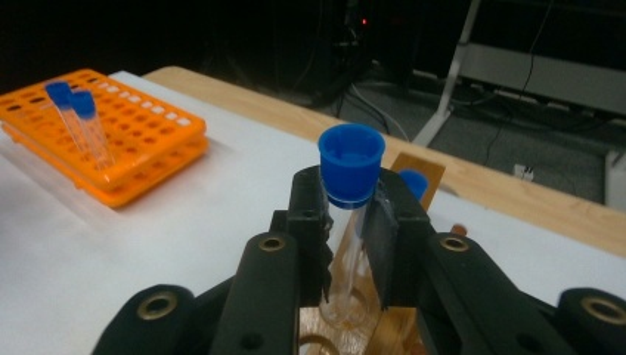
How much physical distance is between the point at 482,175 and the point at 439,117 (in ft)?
4.290

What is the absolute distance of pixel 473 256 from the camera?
65 mm

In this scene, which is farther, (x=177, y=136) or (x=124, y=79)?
(x=124, y=79)

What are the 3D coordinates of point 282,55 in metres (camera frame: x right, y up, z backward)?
(-0.138, 0.567, -1.498)

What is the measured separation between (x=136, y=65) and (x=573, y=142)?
1.961 m

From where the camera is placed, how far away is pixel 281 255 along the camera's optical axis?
6.6 centimetres

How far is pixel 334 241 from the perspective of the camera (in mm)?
89

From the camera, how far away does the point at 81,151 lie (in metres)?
0.296

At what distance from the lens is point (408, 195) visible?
3.34 inches

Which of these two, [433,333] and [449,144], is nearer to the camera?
[433,333]

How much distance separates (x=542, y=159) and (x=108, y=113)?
1648 mm

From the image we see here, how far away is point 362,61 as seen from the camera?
6.424ft

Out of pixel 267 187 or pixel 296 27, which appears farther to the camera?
pixel 296 27

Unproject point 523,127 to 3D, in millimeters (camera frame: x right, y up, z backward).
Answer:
(1060, 247, -1602)

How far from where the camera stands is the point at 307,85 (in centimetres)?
159.5

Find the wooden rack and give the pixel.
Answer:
[427, 172]

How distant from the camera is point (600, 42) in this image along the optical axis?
1.405 metres

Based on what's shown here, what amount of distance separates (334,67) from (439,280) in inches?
67.29

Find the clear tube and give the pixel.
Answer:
(347, 250)

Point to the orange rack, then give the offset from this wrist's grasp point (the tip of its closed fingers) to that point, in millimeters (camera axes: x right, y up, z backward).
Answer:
(139, 139), offset (-181, 44, -207)
